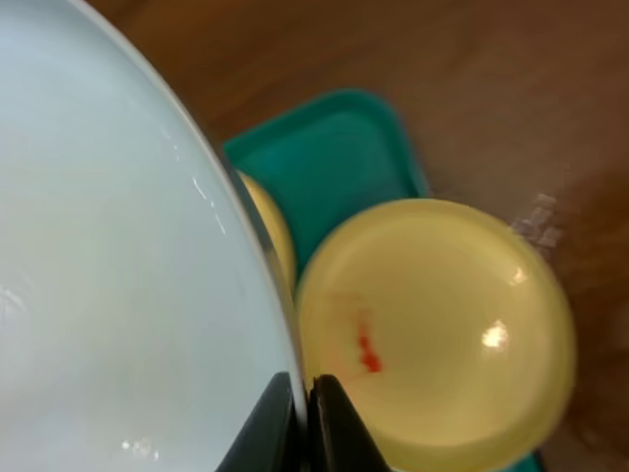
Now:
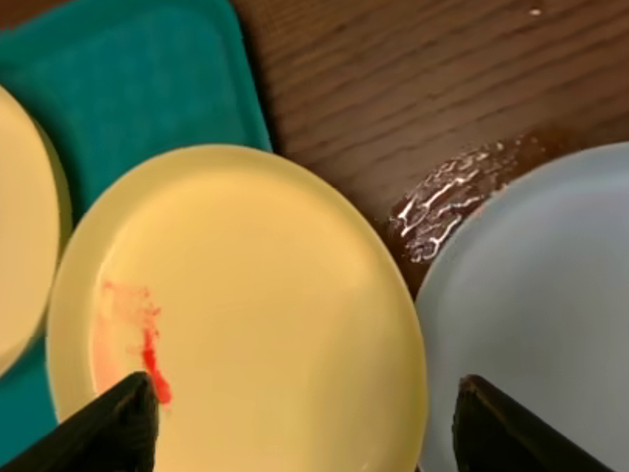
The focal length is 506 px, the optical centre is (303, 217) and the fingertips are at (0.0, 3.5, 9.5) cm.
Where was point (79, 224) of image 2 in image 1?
[314, 253]
